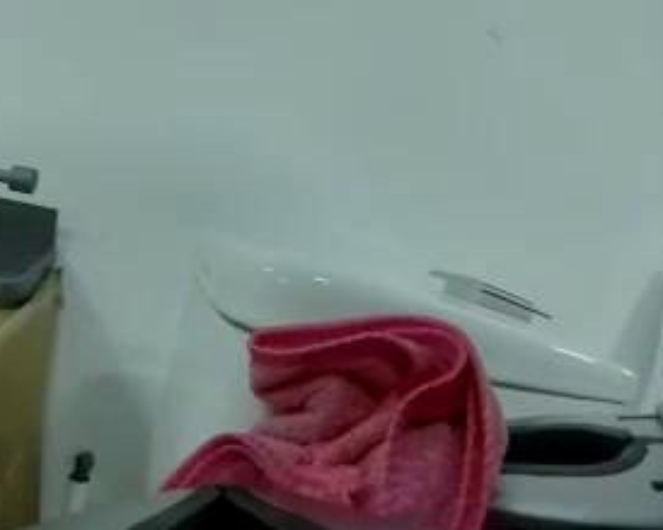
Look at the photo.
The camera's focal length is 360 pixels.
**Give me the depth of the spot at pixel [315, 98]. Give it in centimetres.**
34.4 centimetres

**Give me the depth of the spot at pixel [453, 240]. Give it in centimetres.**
44.1 centimetres

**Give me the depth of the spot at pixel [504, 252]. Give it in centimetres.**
48.6 centimetres

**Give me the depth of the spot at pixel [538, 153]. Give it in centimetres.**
49.7 centimetres

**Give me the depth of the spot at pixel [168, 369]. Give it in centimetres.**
31.1 centimetres

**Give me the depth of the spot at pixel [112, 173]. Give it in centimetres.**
26.9 centimetres

